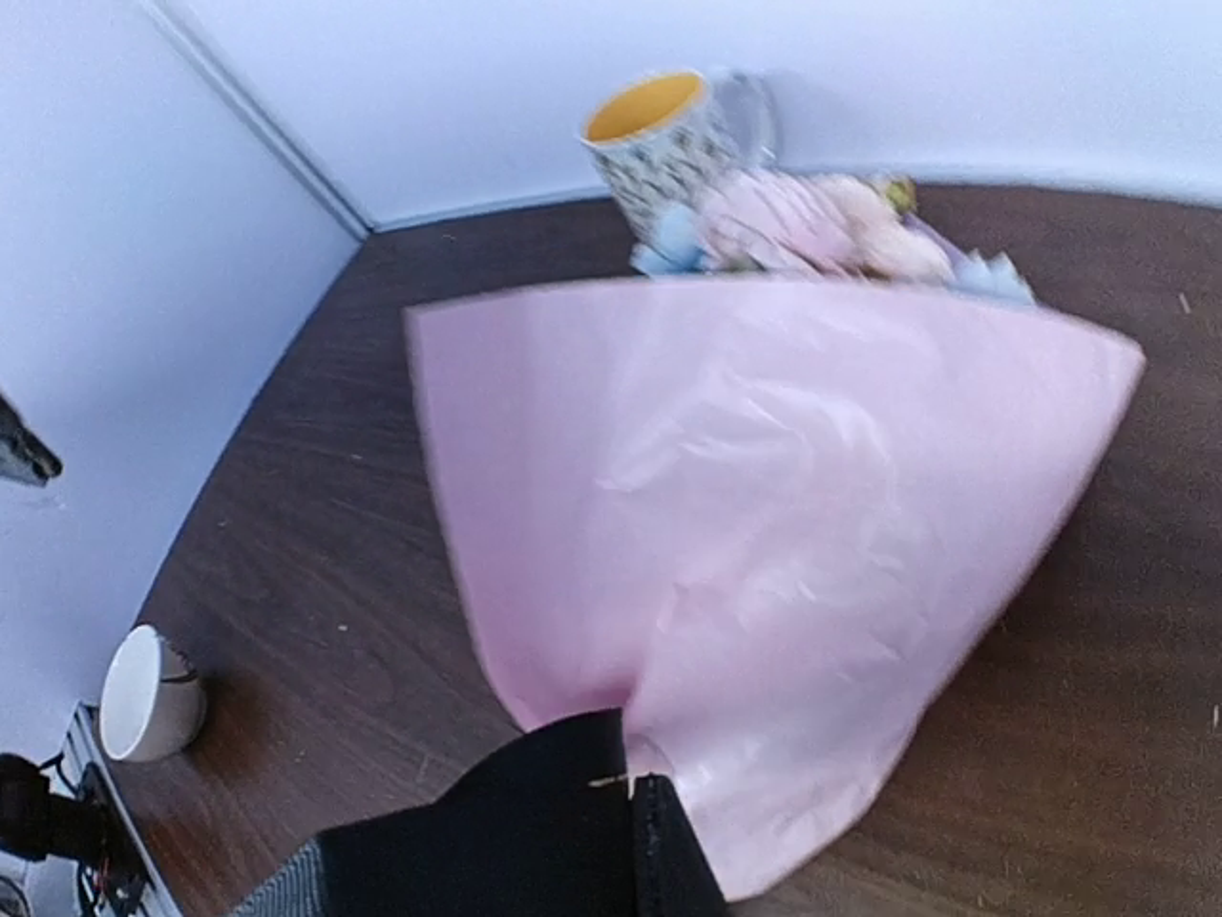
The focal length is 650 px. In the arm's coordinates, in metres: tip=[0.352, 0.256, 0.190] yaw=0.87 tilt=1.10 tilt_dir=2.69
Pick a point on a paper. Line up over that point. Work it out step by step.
Paper: pixel (766, 516)
Going straight down, the gripper lands at: (807, 821)
Gap right in the picture ≈ 0.008 m (measured parallel to the ground, though from here the point appears left of the landing spot)
Gap up in the picture ≈ 0.096 m
Picture right, in the arm's axes = (cos(yaw), sin(yaw)) = (cos(0.87), sin(0.87)) = (0.645, 0.764)
Picture up, in the arm's axes = (-sin(yaw), cos(yaw)) = (-0.764, 0.645)
Move = gap right × picture right + gap up × picture up = 0.008 × (0.645, 0.764) + 0.096 × (-0.764, 0.645) = (-0.068, 0.068) m
New position = tip + move = (0.352, 0.256) + (-0.068, 0.068) = (0.284, 0.324) m
Distance to move = √((-0.068)² + 0.068²) = 0.096 m
Lined up already (within 0.02 m)? 0.096 ≥ 0.02, so no
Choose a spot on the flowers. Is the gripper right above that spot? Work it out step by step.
Flowers: pixel (823, 218)
Going straight down, the gripper lands at: (807, 821)
Gap right in the picture ≈ 0.059 m
Gap up in the picture ≈ 0.224 m
Picture right, in the arm's axes = (cos(yaw), sin(yaw)) = (cos(0.87), sin(0.87)) = (0.645, 0.764)
Picture up, in the arm's axes = (-sin(yaw), cos(yaw)) = (-0.764, 0.645)
Move = gap right × picture right + gap up × picture up = 0.059 × (0.645, 0.764) + 0.224 × (-0.764, 0.645) = (-0.133, 0.190) m
New position = tip + move = (0.352, 0.256) + (-0.133, 0.190) = (0.219, 0.446) m
Distance to move = √((-0.133)² + 0.190²) = 0.232 m
Lined up (within 0.02 m)? 0.232 ≥ 0.02, so no
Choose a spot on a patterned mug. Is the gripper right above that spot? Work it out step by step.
Patterned mug: pixel (669, 134)
Going straight down, the gripper lands at: (807, 821)
Gap right in the picture ≈ 0.000 m
Gap up in the picture ≈ 0.329 m
Picture right, in the arm's axes = (cos(yaw), sin(yaw)) = (cos(0.87), sin(0.87)) = (0.645, 0.764)
Picture up, in the arm's axes = (-sin(yaw), cos(yaw)) = (-0.764, 0.645)
Move = gap right × picture right + gap up × picture up = 0.000 × (0.645, 0.764) + 0.329 × (-0.764, 0.645) = (-0.251, 0.212) m
New position = tip + move = (0.352, 0.256) + (-0.251, 0.212) = (0.101, 0.468) m
Distance to move = √((-0.251)² + 0.212²) = 0.329 m
Lined up (within 0.02 m)? 0.329 ≥ 0.02, so no
